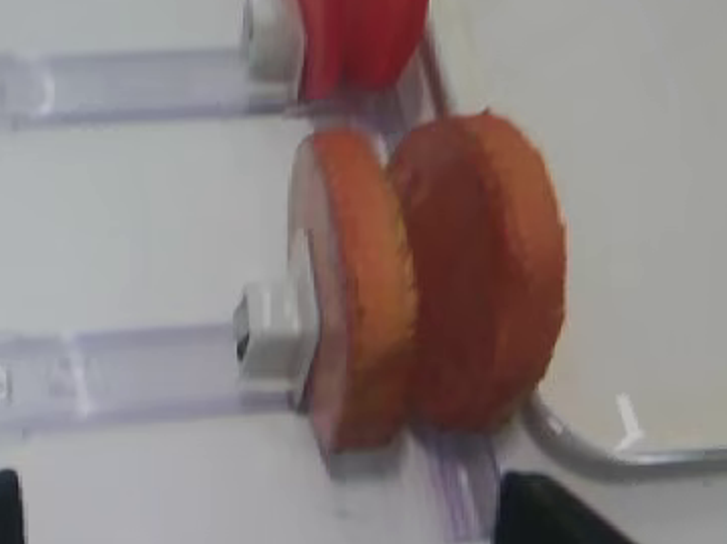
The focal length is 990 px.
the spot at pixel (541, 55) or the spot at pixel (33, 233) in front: spot at pixel (33, 233)
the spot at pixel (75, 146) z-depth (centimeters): 36.9
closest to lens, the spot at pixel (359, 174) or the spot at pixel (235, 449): spot at pixel (359, 174)
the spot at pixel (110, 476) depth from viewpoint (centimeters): 30.7
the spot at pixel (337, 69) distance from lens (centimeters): 35.7
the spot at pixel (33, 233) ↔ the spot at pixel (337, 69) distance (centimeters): 12.4
